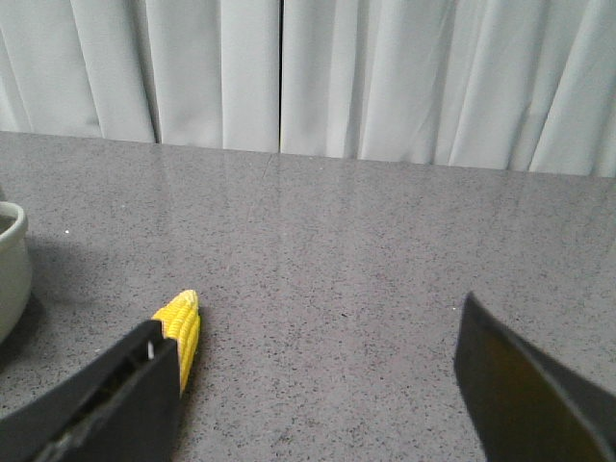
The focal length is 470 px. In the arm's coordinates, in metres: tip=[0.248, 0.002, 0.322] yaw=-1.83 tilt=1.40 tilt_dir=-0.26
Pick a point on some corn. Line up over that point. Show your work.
Corn: pixel (180, 320)
Spot straight below the gripper: below the image
Gap right in the image ≈ -0.102 m
Gap up in the image ≈ 0.197 m
Image right, in the arm's axes = (cos(yaw), sin(yaw)) = (cos(-1.83), sin(-1.83)) = (-0.256, -0.967)
Image up, in the arm's axes = (-sin(yaw), cos(yaw)) = (0.967, -0.256)
Move = gap right × image right + gap up × image up = -0.102 × (-0.256, -0.967) + 0.197 × (0.967, -0.256) = (0.217, 0.048) m
Goal = tip + move = (0.248, 0.002) + (0.217, 0.048) = (0.465, 0.050) m
Length of the move = √(0.217² + 0.048²) = 0.222 m
Already lined up (within 0.02 m)? 0.222 ≥ 0.02, so no
